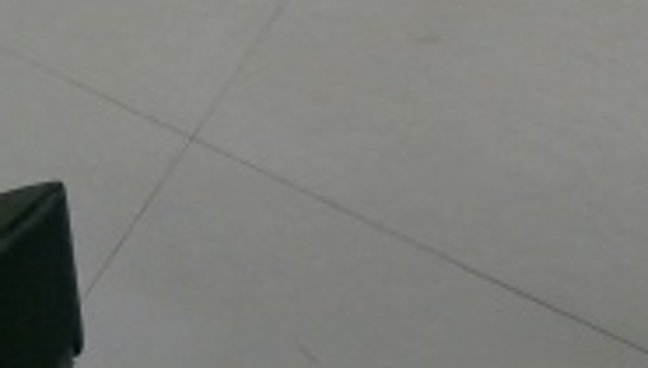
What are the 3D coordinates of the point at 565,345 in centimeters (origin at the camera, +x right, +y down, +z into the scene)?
(5.4, 3.6, 16.6)

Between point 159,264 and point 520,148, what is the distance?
9.2 centimetres

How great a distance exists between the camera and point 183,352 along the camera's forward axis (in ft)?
0.577

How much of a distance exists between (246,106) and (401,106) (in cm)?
4.0

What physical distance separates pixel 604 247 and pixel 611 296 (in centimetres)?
1.2

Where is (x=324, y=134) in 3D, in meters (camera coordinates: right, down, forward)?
(0.000, -0.013, 0.195)

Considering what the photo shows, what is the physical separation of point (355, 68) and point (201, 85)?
0.136 ft

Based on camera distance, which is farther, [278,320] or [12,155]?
[12,155]

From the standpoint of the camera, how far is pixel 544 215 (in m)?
0.179

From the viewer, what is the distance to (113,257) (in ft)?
0.614

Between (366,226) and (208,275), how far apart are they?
0.129 ft

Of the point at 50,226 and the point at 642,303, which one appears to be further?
the point at 642,303

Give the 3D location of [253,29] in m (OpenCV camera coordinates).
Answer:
(-0.019, -0.042, 0.210)

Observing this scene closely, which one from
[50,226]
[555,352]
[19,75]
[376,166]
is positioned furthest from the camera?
[19,75]

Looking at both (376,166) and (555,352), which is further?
(376,166)

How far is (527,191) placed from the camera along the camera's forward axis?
182 millimetres

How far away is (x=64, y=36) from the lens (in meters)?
0.216

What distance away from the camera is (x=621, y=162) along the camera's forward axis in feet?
0.599

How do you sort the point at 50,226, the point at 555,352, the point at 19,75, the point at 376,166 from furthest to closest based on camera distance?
the point at 19,75 → the point at 376,166 → the point at 555,352 → the point at 50,226

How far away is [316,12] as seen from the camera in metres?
0.210

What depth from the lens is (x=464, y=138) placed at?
0.623 ft

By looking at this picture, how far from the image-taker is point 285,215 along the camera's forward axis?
0.187 metres

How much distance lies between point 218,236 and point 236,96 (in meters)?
0.039
